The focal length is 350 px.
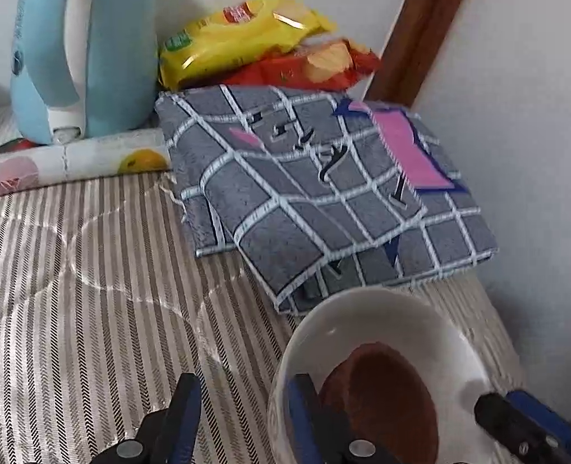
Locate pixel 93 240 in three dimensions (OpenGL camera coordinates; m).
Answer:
(-0.129, -0.002, -0.207)

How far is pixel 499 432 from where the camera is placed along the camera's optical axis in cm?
11.5

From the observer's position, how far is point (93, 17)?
0.193 m

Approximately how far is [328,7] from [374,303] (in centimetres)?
43.1

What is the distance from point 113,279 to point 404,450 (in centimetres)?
19.2

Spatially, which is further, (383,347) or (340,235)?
(340,235)

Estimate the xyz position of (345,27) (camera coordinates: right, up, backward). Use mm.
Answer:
(96, 308, -444)

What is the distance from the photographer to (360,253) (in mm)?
253

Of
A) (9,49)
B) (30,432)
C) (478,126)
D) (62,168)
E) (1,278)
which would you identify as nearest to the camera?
(30,432)

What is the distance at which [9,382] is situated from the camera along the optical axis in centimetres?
12.8

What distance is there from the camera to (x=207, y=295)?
0.206 meters

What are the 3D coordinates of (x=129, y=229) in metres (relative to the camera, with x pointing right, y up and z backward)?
(-0.108, 0.004, -0.222)

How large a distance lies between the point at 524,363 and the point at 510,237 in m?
0.165

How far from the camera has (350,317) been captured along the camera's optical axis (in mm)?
166

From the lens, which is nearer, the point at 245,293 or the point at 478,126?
the point at 245,293

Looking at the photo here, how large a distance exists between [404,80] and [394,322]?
46.1 cm

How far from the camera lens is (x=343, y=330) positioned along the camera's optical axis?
16.5cm

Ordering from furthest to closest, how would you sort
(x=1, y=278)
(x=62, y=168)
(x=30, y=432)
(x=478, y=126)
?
(x=478, y=126), (x=62, y=168), (x=1, y=278), (x=30, y=432)

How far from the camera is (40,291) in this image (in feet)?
0.563

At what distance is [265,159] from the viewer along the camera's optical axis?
227mm

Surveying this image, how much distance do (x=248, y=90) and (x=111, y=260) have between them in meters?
0.166

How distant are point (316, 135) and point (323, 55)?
0.290 ft

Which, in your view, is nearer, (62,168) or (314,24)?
(62,168)
